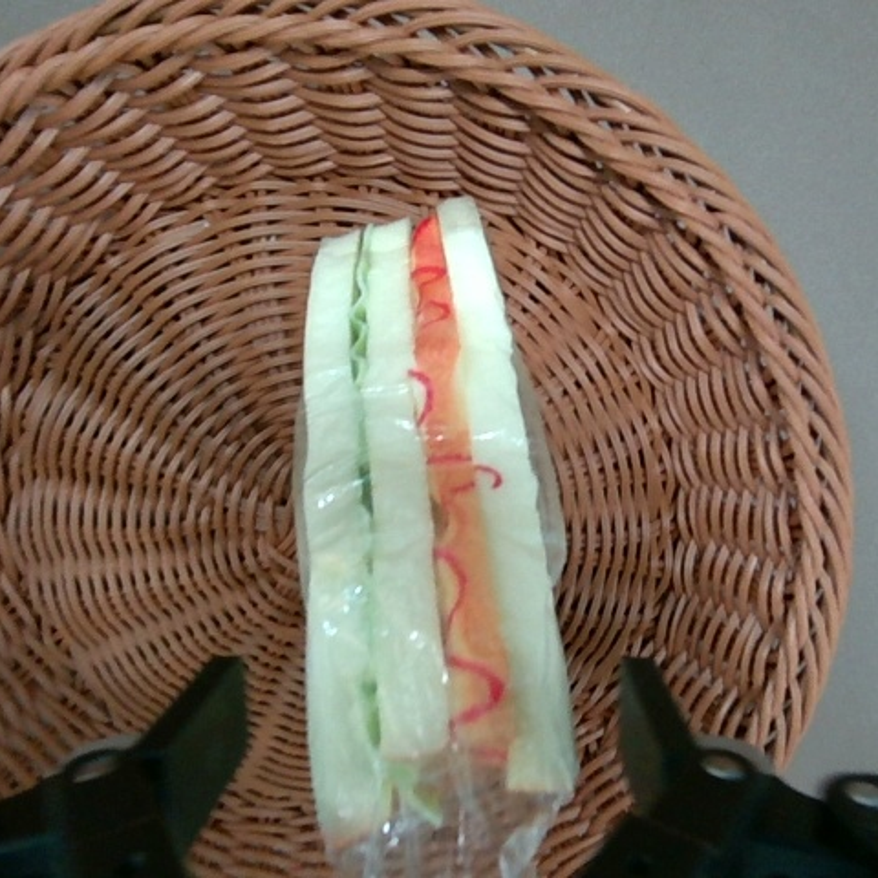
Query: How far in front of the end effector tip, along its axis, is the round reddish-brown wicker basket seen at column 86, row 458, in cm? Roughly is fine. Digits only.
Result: 7
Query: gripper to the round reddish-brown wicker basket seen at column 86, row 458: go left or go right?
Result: left
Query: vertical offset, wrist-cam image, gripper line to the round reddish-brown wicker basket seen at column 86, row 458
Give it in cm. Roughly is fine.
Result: up by 4
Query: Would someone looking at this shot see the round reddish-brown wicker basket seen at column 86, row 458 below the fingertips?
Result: no
